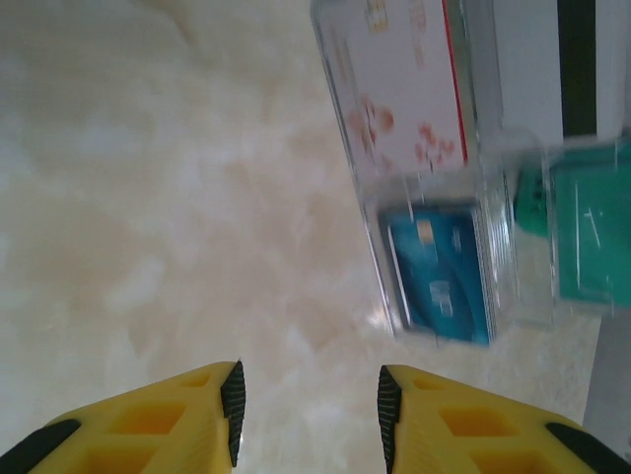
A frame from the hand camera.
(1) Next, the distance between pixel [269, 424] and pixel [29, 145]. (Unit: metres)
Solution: That's roughly 0.166 m.
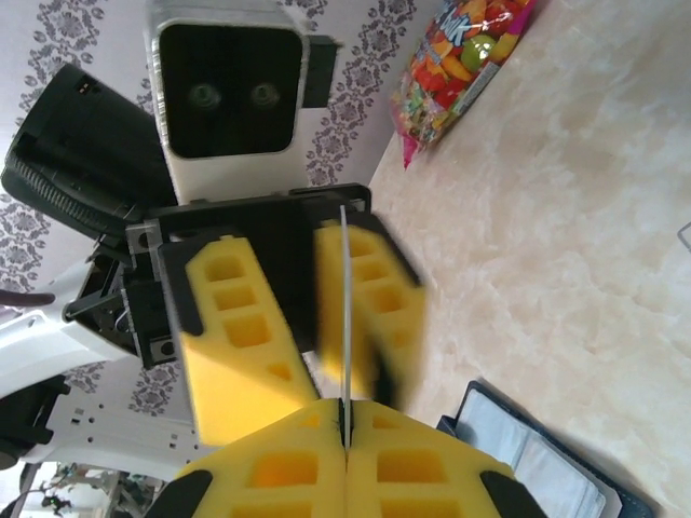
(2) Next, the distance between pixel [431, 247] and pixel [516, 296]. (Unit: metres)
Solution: That's roughly 0.150 m.
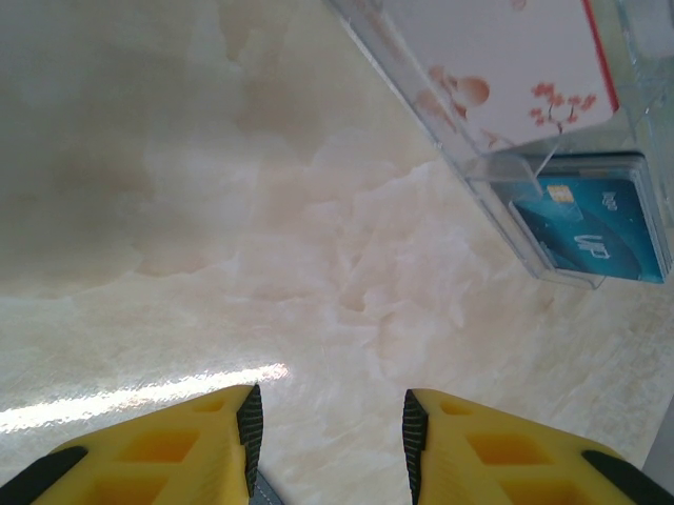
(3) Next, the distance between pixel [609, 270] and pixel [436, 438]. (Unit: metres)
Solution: That's roughly 0.183 m.
